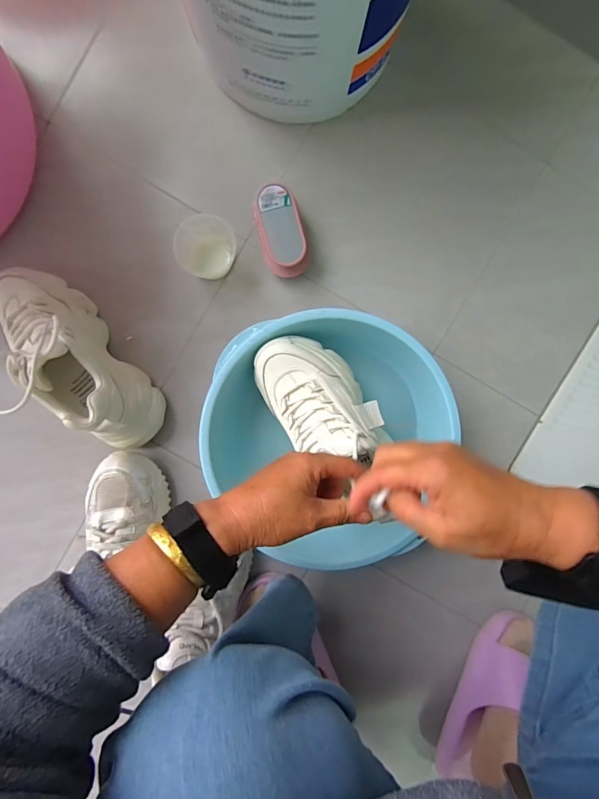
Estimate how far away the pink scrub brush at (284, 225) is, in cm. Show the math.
Edges: (269, 184), (293, 277)
True span parallel to the image plane ~ 12.4 cm
Span in the image = sqrt((293 - 269)**2 + (277 - 184)**2) = 96 px
Focal length ~ 390 px
Depth = focal length * true span / span in the image = 390 * 12.4 / 96 = 50.4 cm
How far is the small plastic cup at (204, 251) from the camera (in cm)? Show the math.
Edges: (205, 213), (206, 280)
True span parallel to the image plane ~ 8.5 cm
Span in the image = sqrt((206 - 205)**2 + (280 - 213)**2) = 67 px
Depth = focal length * true span / span in the image = 390 * 8.5 / 67 = 49.5 cm
